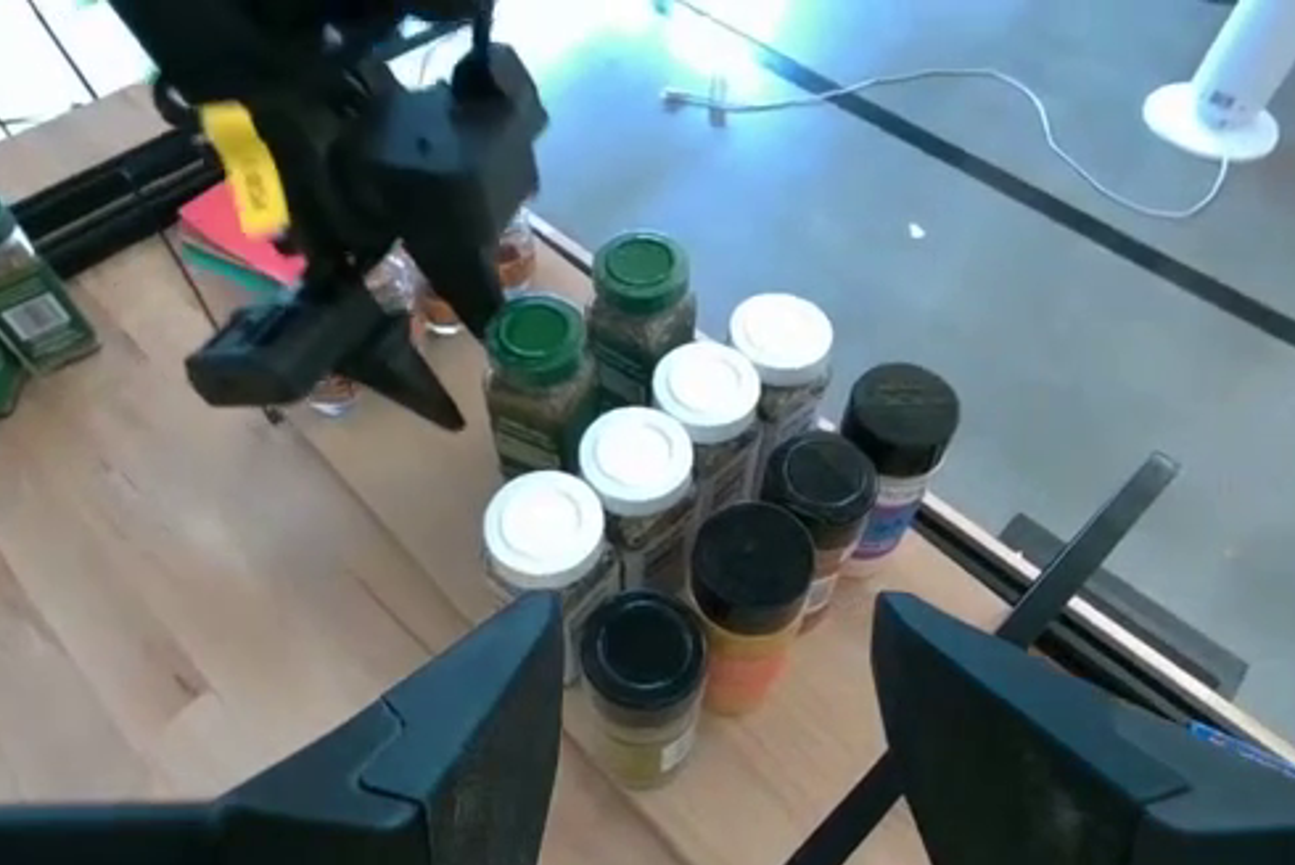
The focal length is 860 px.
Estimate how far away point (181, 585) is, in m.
0.47
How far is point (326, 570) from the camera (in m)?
0.48
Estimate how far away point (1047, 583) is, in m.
0.28
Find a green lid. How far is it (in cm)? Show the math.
Location: (640, 268)
Opposite edges: (593, 273), (688, 273)
Size in the image = 688 − 593 = 95 px
Real size ≈ 4.3 cm
Distance = focal length × real size / size in the image = 860 × 4.3 / 95 = 38.9 cm
